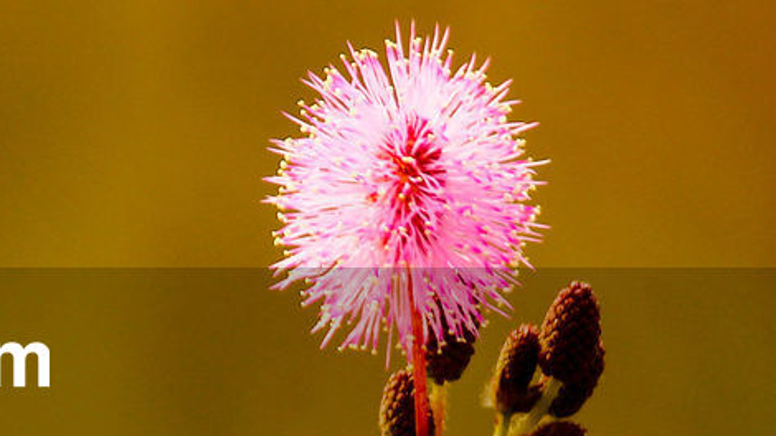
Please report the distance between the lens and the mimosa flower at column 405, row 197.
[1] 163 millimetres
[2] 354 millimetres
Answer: 1
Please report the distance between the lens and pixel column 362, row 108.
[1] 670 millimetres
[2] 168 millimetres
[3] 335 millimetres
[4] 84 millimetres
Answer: 2
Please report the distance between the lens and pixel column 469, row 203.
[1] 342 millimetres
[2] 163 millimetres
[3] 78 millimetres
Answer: 2
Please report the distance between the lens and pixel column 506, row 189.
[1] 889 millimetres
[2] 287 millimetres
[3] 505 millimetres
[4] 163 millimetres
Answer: 4
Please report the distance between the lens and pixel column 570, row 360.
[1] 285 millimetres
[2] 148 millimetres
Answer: 2
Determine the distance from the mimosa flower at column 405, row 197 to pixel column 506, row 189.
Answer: 7 millimetres
